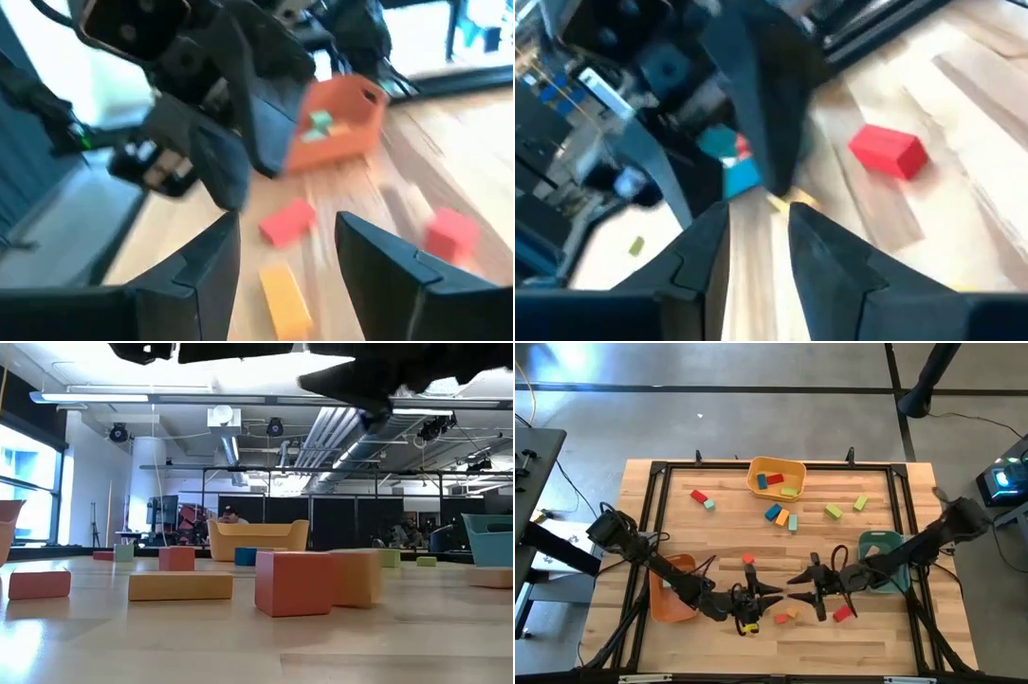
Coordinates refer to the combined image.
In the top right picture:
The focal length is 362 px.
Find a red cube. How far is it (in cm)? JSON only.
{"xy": [889, 153], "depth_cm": 30.6}
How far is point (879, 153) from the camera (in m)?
0.317
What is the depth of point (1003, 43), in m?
0.343
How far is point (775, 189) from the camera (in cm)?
11.6
